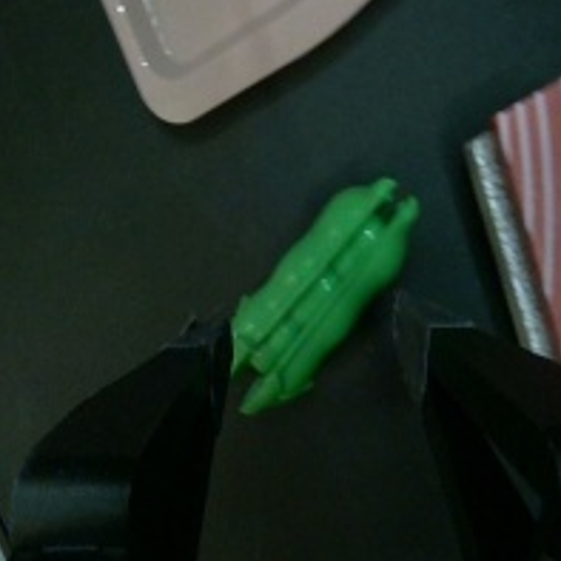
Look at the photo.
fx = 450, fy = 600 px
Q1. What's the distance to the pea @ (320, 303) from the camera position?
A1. approximately 162 millimeters

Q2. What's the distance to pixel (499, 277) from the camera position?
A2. approximately 169 millimeters

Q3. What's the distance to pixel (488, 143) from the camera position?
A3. approximately 144 millimeters

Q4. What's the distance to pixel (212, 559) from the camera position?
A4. approximately 207 millimeters

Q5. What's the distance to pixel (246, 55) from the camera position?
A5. approximately 176 millimeters

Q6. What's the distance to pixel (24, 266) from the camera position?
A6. approximately 215 millimeters

